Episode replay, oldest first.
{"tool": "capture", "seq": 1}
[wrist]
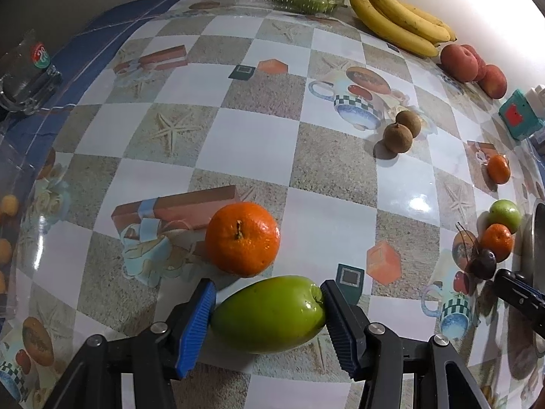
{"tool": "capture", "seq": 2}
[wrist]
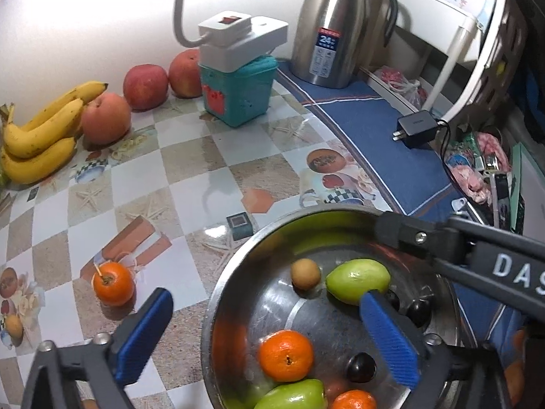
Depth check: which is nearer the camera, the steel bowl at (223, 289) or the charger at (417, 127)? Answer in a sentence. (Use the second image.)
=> The steel bowl at (223, 289) and the charger at (417, 127) differ in depth, and the closer of them is the steel bowl.
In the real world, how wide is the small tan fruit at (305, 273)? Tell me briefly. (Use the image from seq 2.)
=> Edge to edge, the small tan fruit at (305, 273) spans 0.026m.
